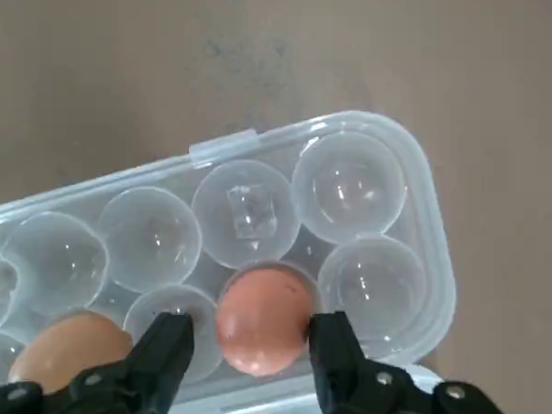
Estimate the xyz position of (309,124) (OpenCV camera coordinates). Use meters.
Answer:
(0.014, -0.035, 0.149)

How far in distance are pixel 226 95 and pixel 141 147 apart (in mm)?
54

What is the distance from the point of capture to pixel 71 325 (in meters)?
0.164

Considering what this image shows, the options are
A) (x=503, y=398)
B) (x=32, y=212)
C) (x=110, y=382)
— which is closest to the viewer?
(x=110, y=382)

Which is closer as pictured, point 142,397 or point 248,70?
point 142,397

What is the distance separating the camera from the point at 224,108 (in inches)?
7.44

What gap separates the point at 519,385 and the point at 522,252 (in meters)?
0.072

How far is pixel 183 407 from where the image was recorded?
16.4 cm

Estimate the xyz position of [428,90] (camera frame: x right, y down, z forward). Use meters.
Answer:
(0.079, -0.060, 0.183)

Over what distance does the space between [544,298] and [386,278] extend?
9.1 cm

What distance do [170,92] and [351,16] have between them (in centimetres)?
10.2

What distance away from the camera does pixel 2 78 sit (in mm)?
194

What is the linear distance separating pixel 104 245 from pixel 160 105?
7.8cm

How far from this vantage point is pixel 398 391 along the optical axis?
9.0 cm

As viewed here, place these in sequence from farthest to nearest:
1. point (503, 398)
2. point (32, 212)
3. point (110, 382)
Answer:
point (503, 398) → point (32, 212) → point (110, 382)

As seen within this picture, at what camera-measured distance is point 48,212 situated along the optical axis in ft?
0.543

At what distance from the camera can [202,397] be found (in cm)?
16.6

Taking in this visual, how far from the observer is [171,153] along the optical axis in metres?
0.192

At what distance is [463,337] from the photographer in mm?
187

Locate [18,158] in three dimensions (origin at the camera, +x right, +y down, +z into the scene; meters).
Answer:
(-0.143, -0.027, 0.195)

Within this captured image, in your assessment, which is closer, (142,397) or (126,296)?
(142,397)

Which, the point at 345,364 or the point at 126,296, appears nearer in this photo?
the point at 345,364

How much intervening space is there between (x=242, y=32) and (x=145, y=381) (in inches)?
6.58
